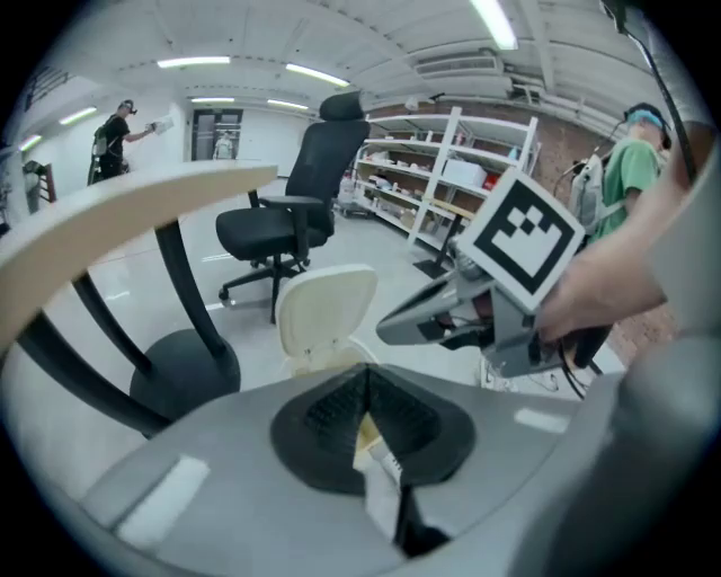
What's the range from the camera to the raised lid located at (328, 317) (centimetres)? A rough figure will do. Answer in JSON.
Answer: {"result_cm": 30}
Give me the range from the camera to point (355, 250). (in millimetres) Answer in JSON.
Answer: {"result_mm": 1745}
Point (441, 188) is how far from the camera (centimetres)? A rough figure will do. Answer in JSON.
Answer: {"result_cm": 237}
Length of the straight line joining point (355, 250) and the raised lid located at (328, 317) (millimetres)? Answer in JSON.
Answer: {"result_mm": 1492}
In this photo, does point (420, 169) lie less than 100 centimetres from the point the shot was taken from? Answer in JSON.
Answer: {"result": false}
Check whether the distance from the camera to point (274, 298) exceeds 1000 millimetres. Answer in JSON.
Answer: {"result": false}
